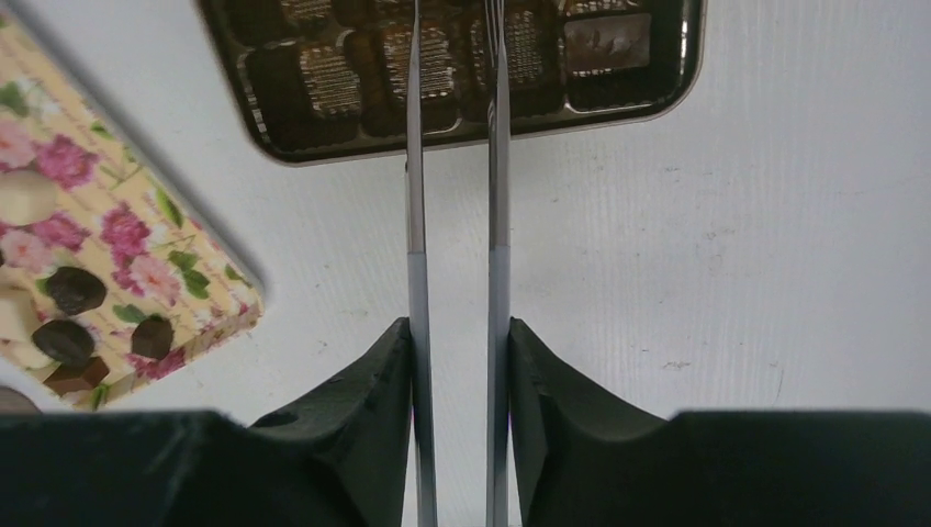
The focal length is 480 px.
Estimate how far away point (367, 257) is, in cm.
28.9
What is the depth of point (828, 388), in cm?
30.6
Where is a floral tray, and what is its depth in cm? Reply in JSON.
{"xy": [124, 233], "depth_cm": 29.1}
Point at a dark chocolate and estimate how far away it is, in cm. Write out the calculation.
Position in the image: (153, 335)
Endpoints: (147, 357), (158, 317)
Size in pixels = √((158 - 147)² + (357 - 317)²) = 41 px
Actual size ≈ 2.7 cm
Distance = focal length × actual size / size in pixels = 480 × 2.7 / 41 = 31.6 cm
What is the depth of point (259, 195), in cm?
27.5
